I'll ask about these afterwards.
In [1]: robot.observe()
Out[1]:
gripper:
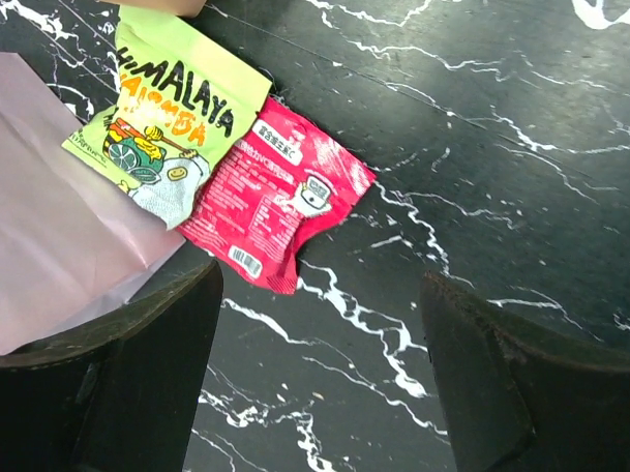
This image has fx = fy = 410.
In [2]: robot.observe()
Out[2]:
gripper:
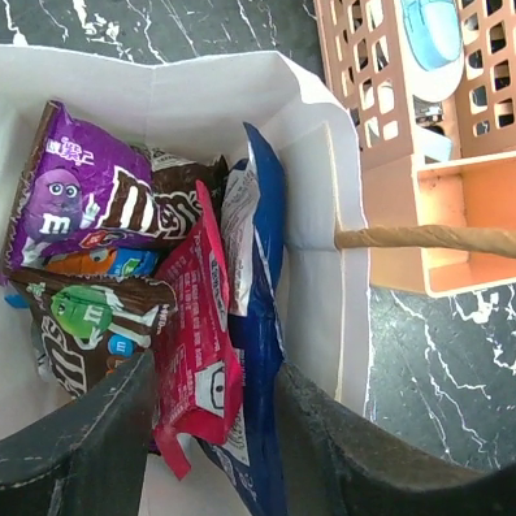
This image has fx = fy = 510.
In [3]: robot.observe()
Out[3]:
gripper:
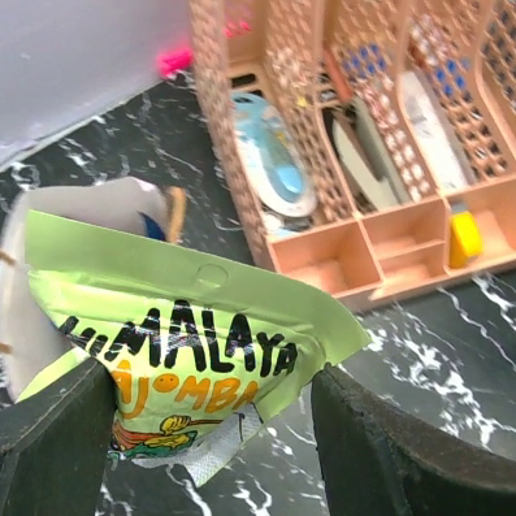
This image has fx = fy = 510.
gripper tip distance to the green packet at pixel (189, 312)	1.0 in.
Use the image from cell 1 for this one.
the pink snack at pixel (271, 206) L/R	Left.
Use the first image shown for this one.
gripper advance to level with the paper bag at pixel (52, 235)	1.4 in.
